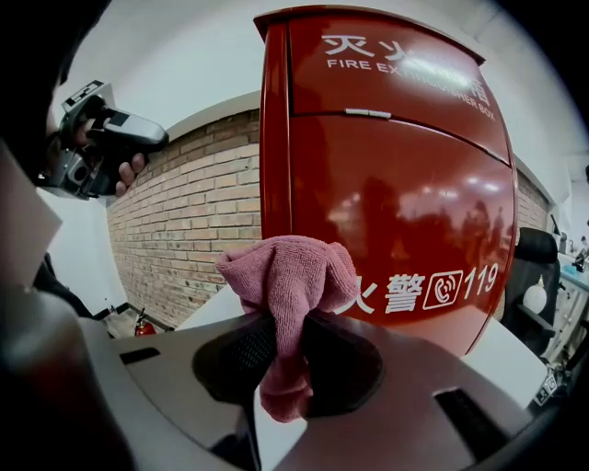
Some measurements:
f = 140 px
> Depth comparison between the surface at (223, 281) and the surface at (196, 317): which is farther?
The surface at (223, 281)
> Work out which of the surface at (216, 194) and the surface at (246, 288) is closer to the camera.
The surface at (246, 288)
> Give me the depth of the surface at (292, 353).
91 mm
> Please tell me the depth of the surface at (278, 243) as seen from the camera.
100 mm
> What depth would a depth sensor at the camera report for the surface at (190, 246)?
657 mm
